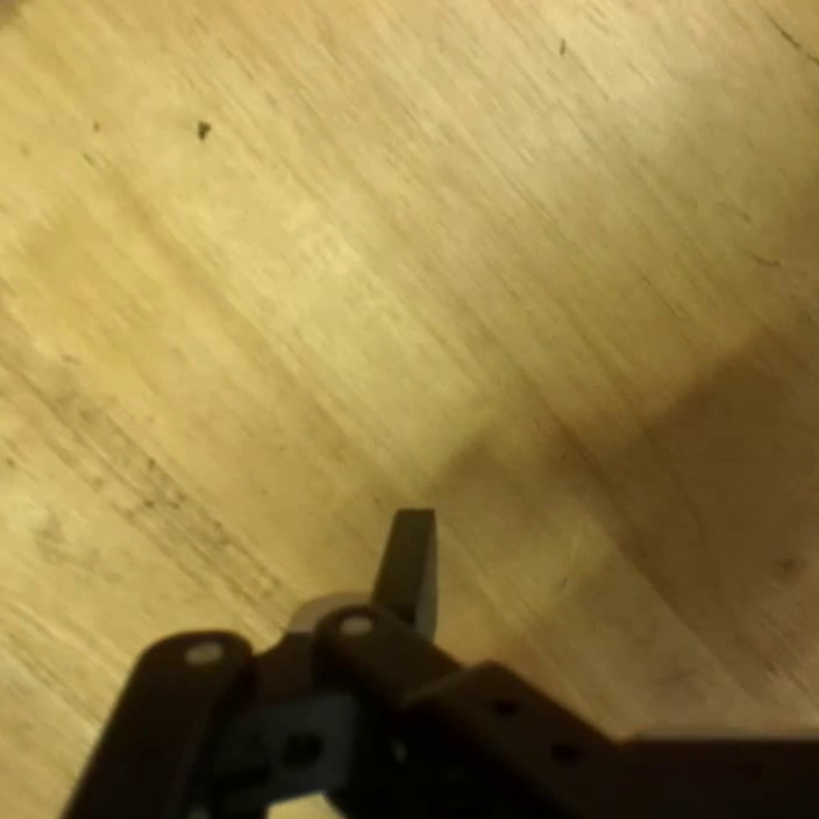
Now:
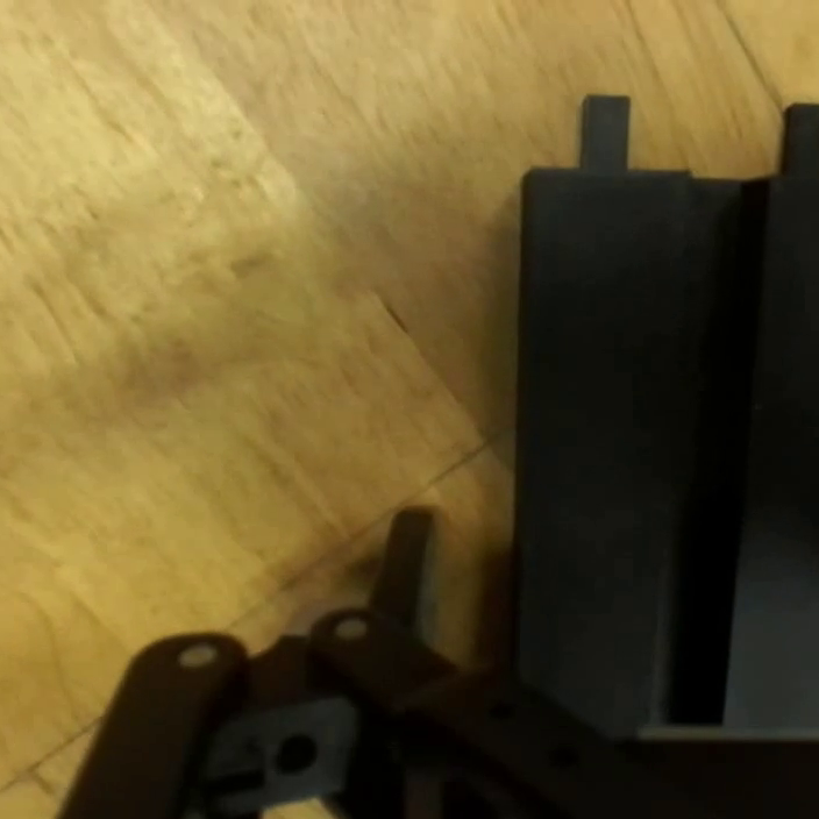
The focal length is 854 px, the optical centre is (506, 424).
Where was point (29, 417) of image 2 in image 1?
out of view
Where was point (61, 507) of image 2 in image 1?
out of view
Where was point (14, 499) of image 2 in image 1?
out of view
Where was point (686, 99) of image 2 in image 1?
out of view
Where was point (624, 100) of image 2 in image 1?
out of view
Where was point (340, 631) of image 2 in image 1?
on the gripper
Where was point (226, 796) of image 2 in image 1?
on the gripper
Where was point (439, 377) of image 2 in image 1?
out of view
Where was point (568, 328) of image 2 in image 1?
out of view
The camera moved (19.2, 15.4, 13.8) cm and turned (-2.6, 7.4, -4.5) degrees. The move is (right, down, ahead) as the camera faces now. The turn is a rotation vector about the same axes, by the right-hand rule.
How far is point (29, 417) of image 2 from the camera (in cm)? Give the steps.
Match in image 1: out of view, so can't triangulate
Depth by eye: about 14.7 cm
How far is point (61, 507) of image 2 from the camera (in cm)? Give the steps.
Match in image 1: out of view, so can't triangulate
Depth by eye: about 15.1 cm
